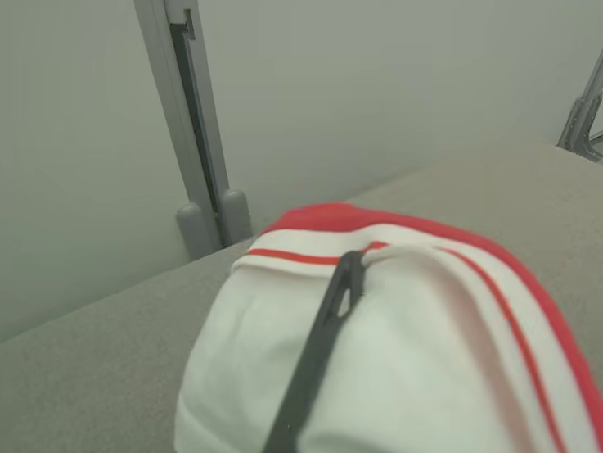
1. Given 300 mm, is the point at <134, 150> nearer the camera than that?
No
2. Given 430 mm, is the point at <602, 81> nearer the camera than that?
No
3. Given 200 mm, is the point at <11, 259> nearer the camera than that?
No
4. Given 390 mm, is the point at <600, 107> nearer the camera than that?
No
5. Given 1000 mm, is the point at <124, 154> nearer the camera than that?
Yes
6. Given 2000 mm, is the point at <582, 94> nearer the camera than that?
Yes
